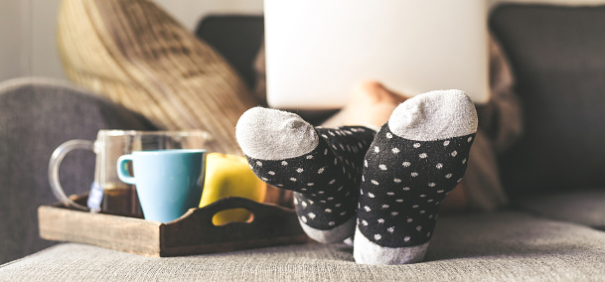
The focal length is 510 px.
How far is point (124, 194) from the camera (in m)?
0.699
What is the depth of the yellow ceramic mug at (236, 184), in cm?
67.0
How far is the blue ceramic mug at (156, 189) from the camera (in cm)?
60.8
